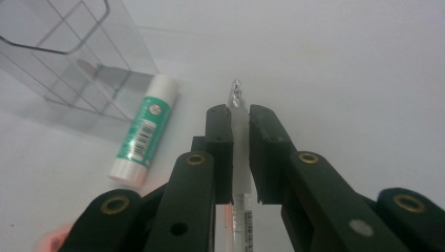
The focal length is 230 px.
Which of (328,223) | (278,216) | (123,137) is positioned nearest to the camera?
(328,223)

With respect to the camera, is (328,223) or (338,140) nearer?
(328,223)

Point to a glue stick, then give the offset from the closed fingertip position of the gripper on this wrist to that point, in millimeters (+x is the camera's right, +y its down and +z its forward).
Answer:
[143,128], offset (-70, -4, 66)

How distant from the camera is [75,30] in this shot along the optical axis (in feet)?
0.591

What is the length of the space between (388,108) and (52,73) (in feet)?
0.878

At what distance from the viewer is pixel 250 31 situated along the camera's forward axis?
0.840 ft

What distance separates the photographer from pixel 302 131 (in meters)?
0.185

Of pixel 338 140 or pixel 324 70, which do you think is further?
pixel 324 70

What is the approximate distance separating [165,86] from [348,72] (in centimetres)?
16.8

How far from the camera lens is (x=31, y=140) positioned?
0.220m

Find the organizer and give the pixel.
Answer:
(78, 57)

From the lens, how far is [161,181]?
0.180 meters

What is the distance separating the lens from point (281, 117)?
0.194m

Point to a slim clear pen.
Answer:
[237, 99]

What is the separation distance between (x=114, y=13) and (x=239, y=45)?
0.129 m

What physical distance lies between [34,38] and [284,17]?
0.830 feet

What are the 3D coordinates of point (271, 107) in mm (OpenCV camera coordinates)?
(43, -16, 201)

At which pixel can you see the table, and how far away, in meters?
(340, 79), 0.206 meters

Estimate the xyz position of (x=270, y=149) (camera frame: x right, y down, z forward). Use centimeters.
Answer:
(1.6, 0.8, 7.8)

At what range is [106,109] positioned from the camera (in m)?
0.218

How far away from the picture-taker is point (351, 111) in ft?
0.618
